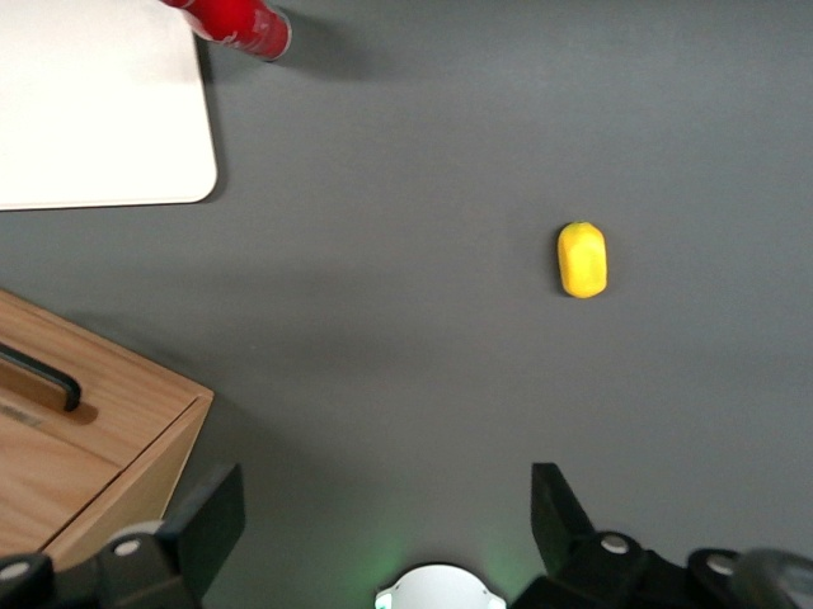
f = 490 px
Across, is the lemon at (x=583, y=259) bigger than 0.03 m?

Yes.

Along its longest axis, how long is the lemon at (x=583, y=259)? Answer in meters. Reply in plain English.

The longest side of the lemon at (x=583, y=259) is approximately 0.079 m.

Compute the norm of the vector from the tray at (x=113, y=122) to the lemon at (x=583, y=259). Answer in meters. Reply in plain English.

Measured point to point, the tray at (x=113, y=122) and the lemon at (x=583, y=259) are 0.514 m apart.

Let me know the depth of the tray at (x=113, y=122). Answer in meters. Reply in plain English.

The tray at (x=113, y=122) has a depth from the camera of 0.517 m.

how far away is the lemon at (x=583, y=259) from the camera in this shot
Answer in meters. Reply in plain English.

The z-distance from the camera to the lemon at (x=583, y=259) is 0.491 m.

